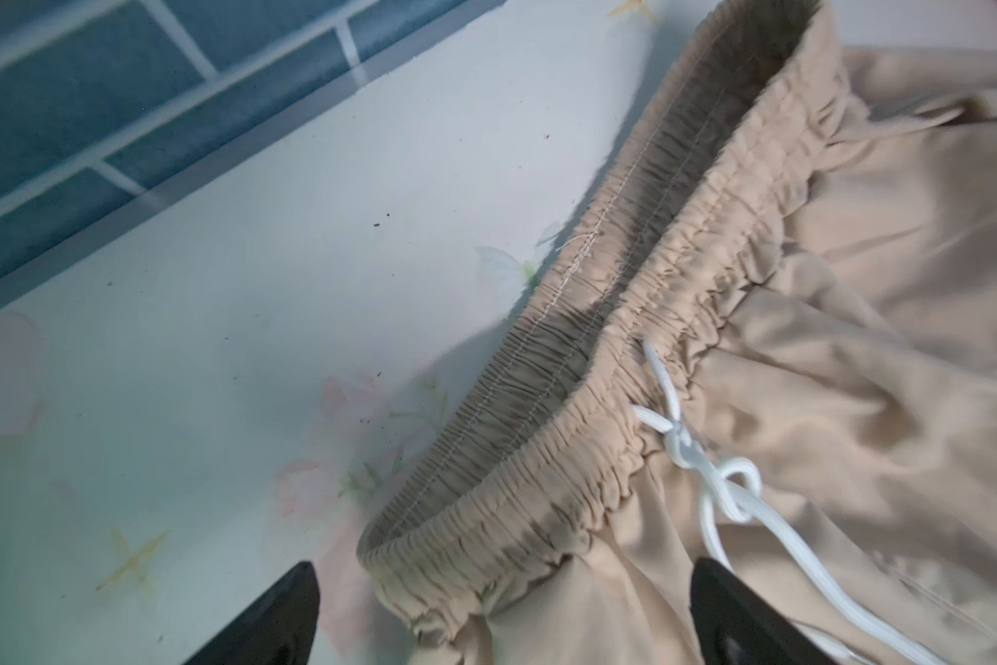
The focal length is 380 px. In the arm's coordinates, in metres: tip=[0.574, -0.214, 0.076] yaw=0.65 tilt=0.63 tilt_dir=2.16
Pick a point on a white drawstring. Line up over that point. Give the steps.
White drawstring: at (883, 630)
Where the gripper would land: (493, 514)
Offset right in the picture: about 0.134 m
Offset up in the picture: about -0.033 m
Picture right, in the arm's axes = (cos(yaw), sin(yaw)) = (cos(0.65), sin(0.65)) = (0.796, 0.605)
Picture up, in the arm's axes = (-sin(yaw), cos(yaw)) = (-0.605, 0.796)
Move = offset right * picture right + offset up * picture up = 0.134 * (0.796, 0.605) + (-0.033) * (-0.605, 0.796) = (0.127, 0.055) m
Target = tip + move = (0.574, -0.214) + (0.127, 0.055) = (0.701, -0.159) m
Length of the move = sqrt(0.127^2 + 0.055^2) = 0.138 m
Lined up before moving (within 0.02 m)? 0.138 >= 0.02, so no
